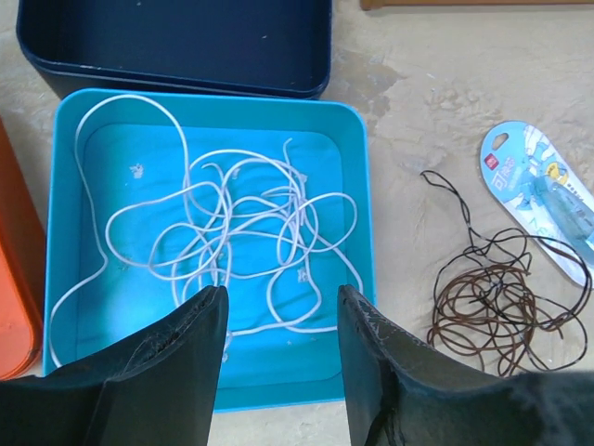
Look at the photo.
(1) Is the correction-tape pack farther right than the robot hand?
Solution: yep
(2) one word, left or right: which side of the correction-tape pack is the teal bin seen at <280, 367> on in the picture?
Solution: left
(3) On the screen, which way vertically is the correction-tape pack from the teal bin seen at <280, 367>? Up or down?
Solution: up
